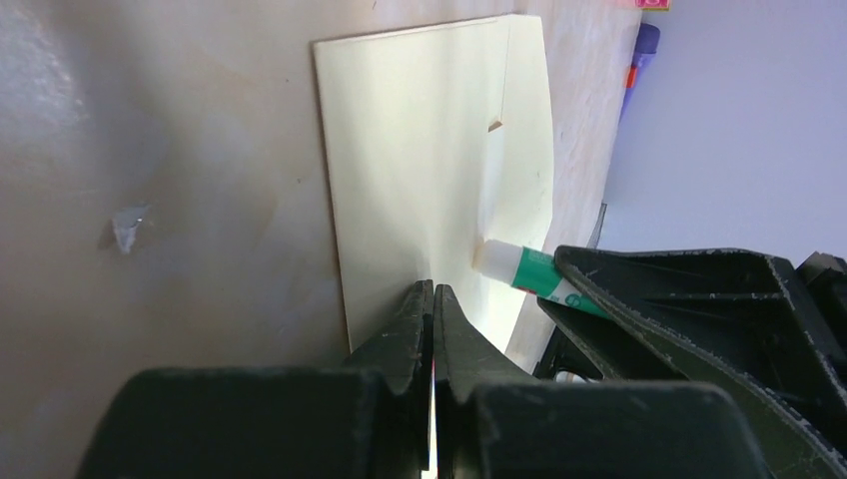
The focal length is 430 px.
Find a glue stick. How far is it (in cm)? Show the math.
Position in the image: (515, 264)
Edges: (536, 296), (551, 256)
Span in the image = sqrt((551 - 536)**2 + (296 - 256)**2) = 43 px
Real span ~ 1.8 cm
Distance = focal length * real span / span in the image = 430 * 1.8 / 43 = 18.0 cm
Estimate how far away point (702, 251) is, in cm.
17.4
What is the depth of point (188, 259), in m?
0.07
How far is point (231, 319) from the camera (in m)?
0.08
